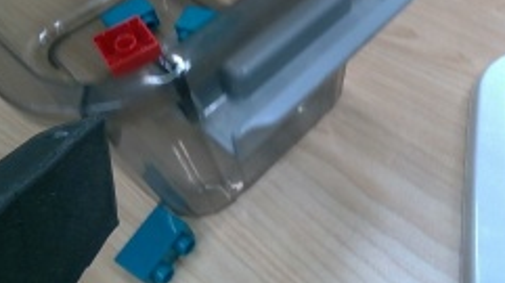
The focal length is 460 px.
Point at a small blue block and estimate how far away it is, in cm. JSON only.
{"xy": [162, 240], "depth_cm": 21.1}
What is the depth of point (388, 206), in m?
0.23
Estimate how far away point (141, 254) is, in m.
0.21
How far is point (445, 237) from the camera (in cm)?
21.8
